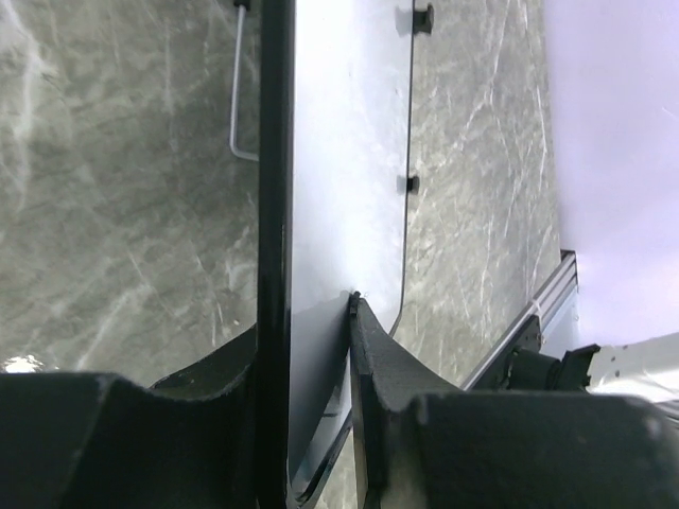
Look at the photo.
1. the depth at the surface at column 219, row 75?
0.272 metres
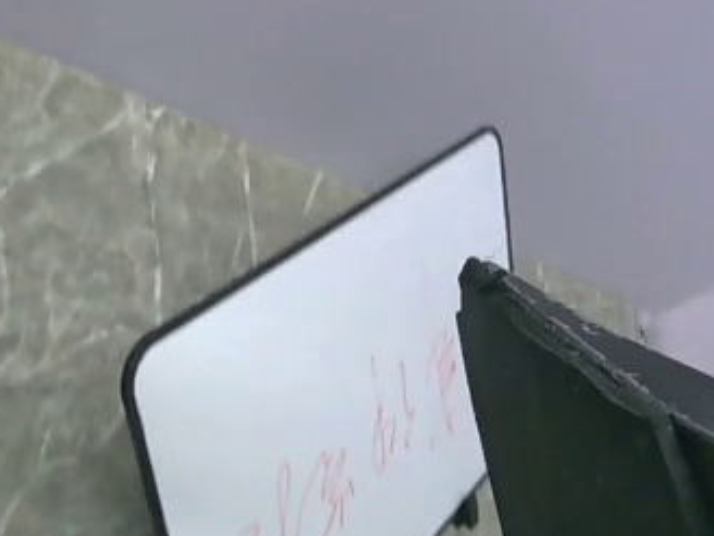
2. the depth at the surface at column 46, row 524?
0.549 metres
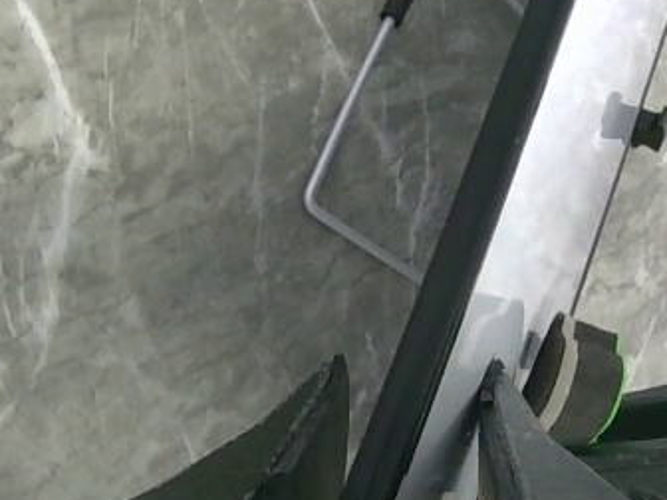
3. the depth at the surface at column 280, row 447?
0.102 metres
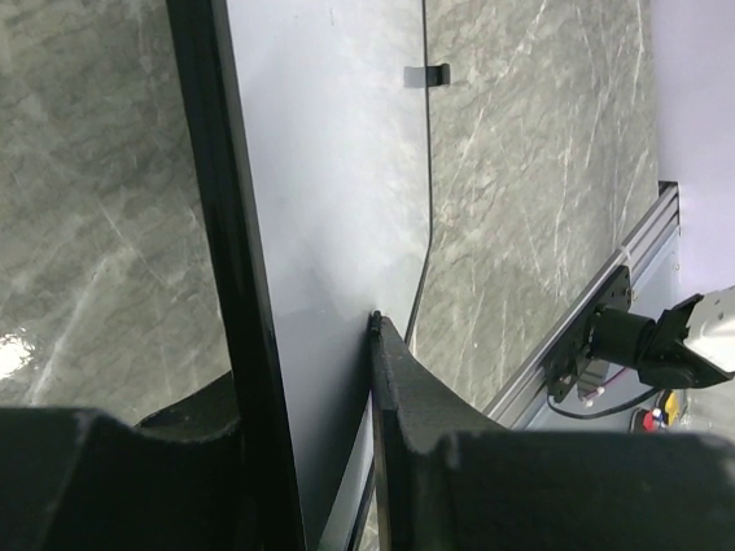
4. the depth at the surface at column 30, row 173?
0.214 metres
